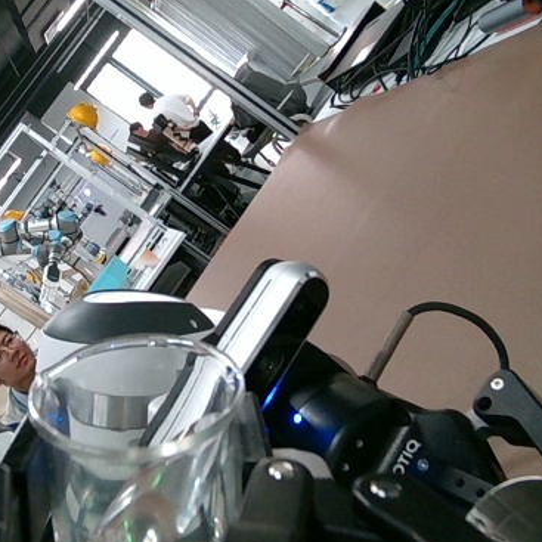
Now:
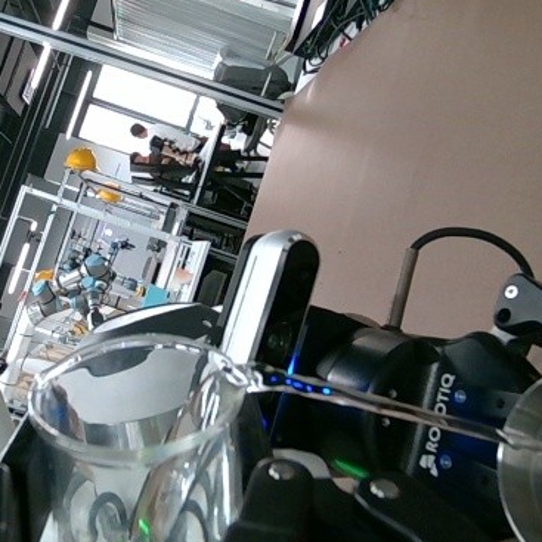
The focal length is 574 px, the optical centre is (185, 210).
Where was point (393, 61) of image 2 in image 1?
[423, 125]
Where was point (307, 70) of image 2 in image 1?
[335, 103]
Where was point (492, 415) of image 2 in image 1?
[450, 492]
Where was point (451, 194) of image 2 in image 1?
[445, 271]
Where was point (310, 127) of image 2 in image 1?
[321, 159]
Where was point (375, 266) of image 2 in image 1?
[351, 313]
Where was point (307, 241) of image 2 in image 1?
[322, 280]
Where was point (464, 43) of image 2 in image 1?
[499, 134]
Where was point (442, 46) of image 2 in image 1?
[476, 128]
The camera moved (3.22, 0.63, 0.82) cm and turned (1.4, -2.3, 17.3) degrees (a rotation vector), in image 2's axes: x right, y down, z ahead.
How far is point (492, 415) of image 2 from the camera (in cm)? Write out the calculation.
Same point in image 1: (450, 492)
Lens distortion: small
Without the rotation = (450, 492) rotated by (-1.4, 2.3, -17.3) degrees = (558, 417)
Parallax in x = 558 − 492 = 66 px
Pixels from centre = 558 − 185 = 373 px
Depth = (focal length × move right − pixels from centre × move ahead) / parallax = (574 × 3.22 − 373 × 0.82) / 66 = (1848.28 − 305.86) / 66 = 1542.42 / 66 = 23.4 cm
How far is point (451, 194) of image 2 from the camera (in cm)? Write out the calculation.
Same point in image 1: (445, 271)
Lens distortion: small
Without the rotation = (445, 271) rotated by (-1.4, 2.3, -17.3) degrees = (482, 201)
Parallax in x = 482 − 451 = 31 px
Pixels from centre = 482 − 185 = 297 px
Depth = (focal length × move right − pixels from centre × move ahead) / parallax = (574 × 3.22 − 297 × 0.82) / 31 = (1848.28 − 243.54) / 31 = 1604.74 / 31 = 51.8 cm
